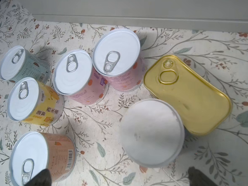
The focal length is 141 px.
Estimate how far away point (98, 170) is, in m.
0.225
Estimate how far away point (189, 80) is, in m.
0.170
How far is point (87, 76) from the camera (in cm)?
21.2
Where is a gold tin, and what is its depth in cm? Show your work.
Position in the image: (188, 94)
Edges: (156, 61), (219, 124)
Size in pixels = sqrt((219 - 156)^2 + (124 - 61)^2) = 89 px
Actual size: about 10.1 cm
Depth = focal length * actual size / size in pixels = 141 * 10.1 / 89 = 16.0 cm
